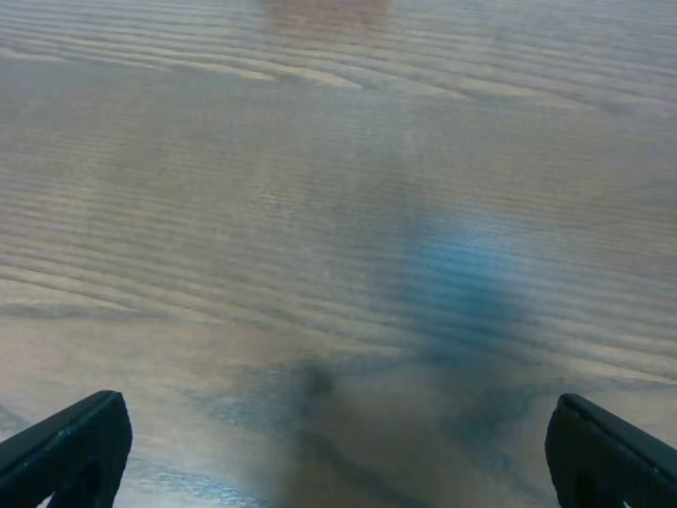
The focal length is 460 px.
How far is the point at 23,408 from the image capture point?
8.30 inches

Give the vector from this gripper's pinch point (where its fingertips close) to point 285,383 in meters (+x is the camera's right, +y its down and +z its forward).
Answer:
(-0.023, 0.027, 0.120)

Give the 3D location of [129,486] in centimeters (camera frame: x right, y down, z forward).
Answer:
(-9.0, 10.0, 19.4)

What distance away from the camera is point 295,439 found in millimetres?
203

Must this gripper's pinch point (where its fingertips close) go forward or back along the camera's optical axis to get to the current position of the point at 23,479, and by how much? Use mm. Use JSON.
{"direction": "back", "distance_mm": 31}

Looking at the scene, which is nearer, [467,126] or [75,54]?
[467,126]

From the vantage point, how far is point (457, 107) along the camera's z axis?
30.5 cm

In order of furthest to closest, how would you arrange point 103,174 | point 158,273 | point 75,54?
point 75,54 → point 103,174 → point 158,273

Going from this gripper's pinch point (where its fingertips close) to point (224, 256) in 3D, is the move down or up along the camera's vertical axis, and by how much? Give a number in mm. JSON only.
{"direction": "up", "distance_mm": 33}

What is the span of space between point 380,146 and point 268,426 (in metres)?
0.18

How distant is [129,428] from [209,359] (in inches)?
4.95

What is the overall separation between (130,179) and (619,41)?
1.175 feet

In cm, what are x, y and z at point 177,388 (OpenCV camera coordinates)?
(-7.6, 6.3, 21.5)

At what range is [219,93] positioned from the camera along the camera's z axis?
313 mm

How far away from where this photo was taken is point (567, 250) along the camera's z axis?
0.25 m

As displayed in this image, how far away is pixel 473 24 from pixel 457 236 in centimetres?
19.4

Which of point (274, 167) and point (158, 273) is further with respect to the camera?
point (274, 167)

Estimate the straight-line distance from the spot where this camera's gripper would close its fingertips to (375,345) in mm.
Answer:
131

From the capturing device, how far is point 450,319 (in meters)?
0.23

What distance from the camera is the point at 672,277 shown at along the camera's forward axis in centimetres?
24.1

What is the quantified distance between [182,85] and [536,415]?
0.976 feet

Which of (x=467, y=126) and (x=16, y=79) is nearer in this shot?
(x=467, y=126)

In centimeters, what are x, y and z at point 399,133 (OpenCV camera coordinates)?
(3.9, -7.7, 29.3)

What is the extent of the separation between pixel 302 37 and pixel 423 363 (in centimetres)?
25.7

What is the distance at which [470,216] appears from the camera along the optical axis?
26.1cm

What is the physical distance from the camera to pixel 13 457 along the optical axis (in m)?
0.06

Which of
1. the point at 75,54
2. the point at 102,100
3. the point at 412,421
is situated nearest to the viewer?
the point at 412,421
